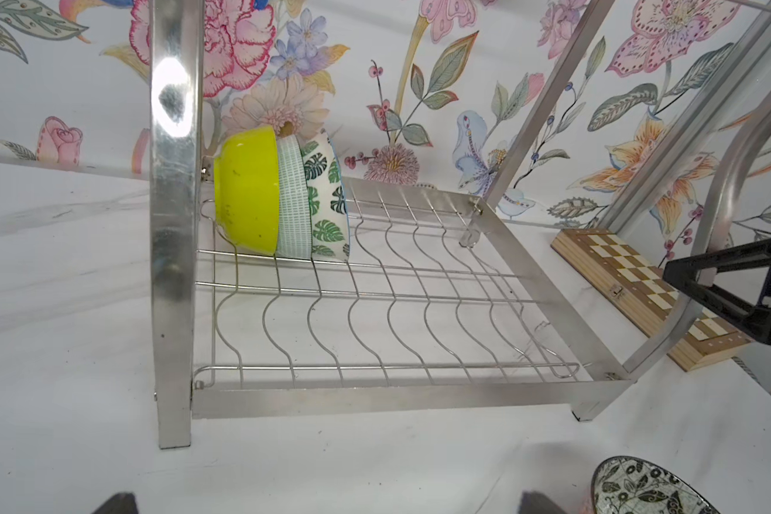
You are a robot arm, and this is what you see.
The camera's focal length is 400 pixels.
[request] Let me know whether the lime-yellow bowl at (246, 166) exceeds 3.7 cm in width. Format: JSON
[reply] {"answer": true}
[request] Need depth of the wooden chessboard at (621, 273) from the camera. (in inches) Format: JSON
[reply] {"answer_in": 22.3}
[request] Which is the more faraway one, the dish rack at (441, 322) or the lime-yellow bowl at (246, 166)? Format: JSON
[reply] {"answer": "dish rack"}
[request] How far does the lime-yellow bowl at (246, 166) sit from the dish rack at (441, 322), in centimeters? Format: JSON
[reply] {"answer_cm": 25.7}
